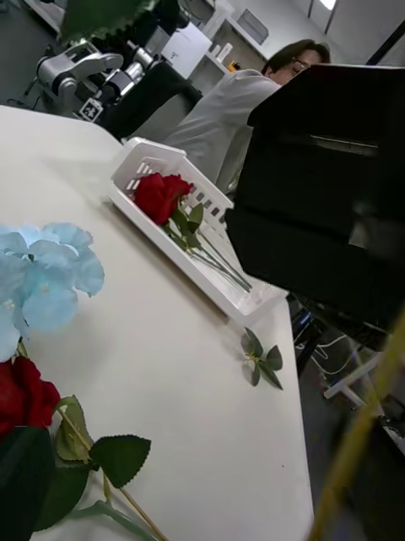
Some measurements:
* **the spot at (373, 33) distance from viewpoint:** 429.8 cm
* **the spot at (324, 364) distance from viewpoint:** 299.9 cm
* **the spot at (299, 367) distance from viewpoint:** 131.8 cm
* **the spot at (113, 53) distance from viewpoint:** 180.5 cm
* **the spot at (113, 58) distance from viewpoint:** 180.5 cm
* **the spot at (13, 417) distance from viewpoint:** 17.6 cm
